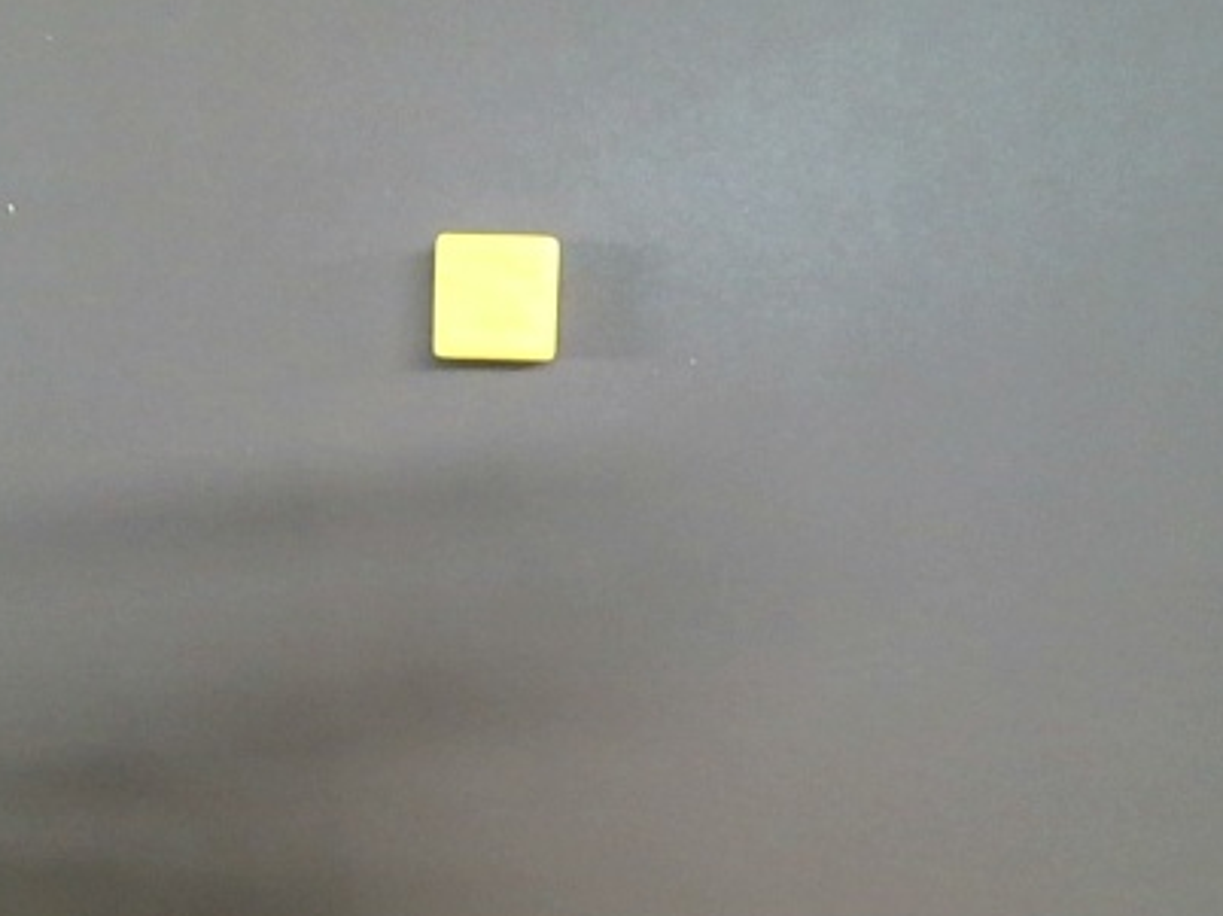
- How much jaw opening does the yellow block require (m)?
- 0.048 m.
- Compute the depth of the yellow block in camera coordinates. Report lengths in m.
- 0.480 m.
